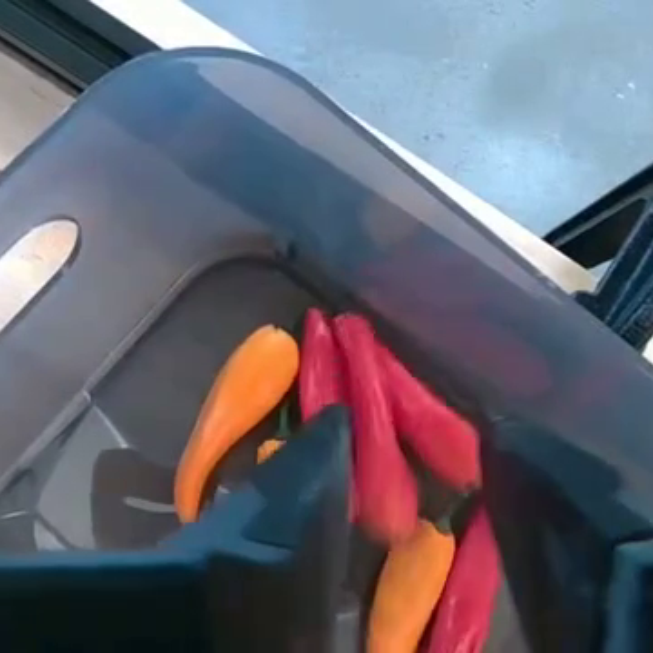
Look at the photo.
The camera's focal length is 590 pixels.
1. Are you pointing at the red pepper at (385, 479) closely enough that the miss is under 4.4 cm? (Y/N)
Y
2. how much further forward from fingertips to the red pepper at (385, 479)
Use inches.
1.1
